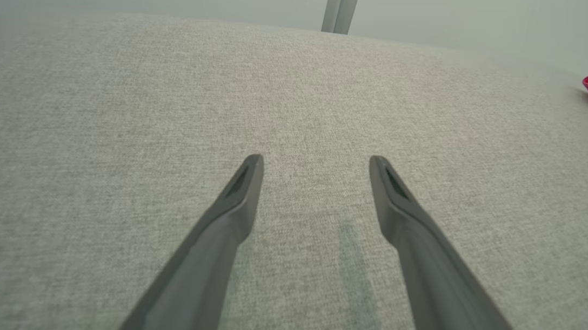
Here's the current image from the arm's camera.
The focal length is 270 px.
Question: Say which is more distant from the camera: pixel (192,264) or pixel (295,224).
Answer: Pixel (295,224).

Question: Need depth of pixel (15,157) from the camera. A rough figure will do.
Answer: 12cm.

Question: Can you tell me which is farther away, pixel (109,15) or pixel (268,107)?
Answer: Pixel (109,15).

Question: Is pixel (271,203) less than 30cm from the camera?
Answer: Yes.

Question: What's the range from the camera to pixel (172,156)? A rough figure will do.
Answer: 14cm.

Question: How far is pixel (192,264) located from pixel (268,107)? A rough figure will do.
Answer: 13cm.

